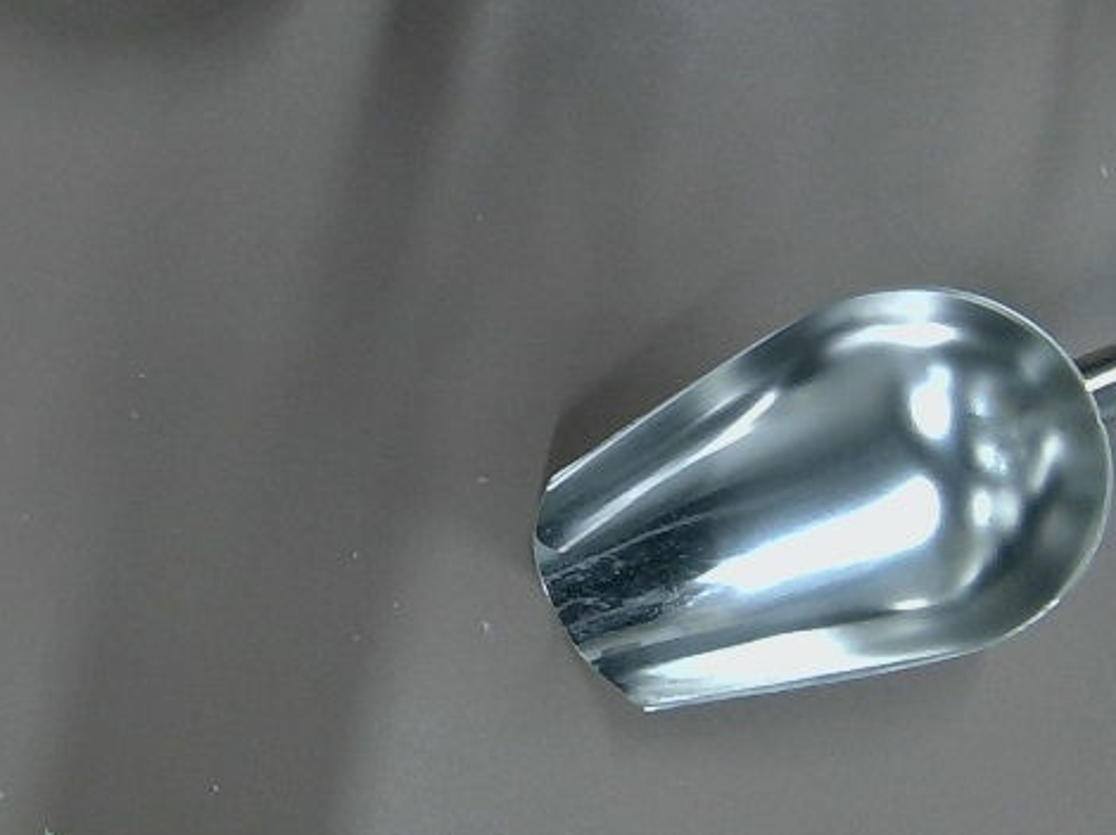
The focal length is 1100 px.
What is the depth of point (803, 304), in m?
0.33
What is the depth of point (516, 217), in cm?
32.6
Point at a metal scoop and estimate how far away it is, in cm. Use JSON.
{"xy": [874, 492], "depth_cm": 30.4}
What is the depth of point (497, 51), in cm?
32.7
